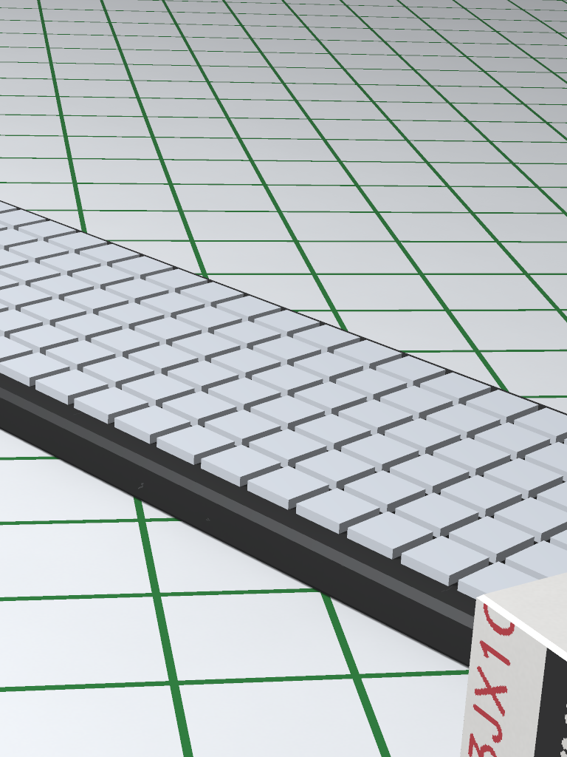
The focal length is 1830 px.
From the viewpoint of this photo, pixel (291, 389) is 573 mm away.
Weighing pixel (182, 486) against pixel (348, 7) for camera distance, the nearer is pixel (182, 486).
Pixel (182, 486) lies at a distance from pixel (368, 724) of about 112 mm.
The distance from pixel (348, 7) to pixel (544, 684) is 1075 mm.
In this image, the depth of pixel (544, 684) is roughly 293 mm.
Along the camera's viewing axis, pixel (368, 724) is 424 mm out.
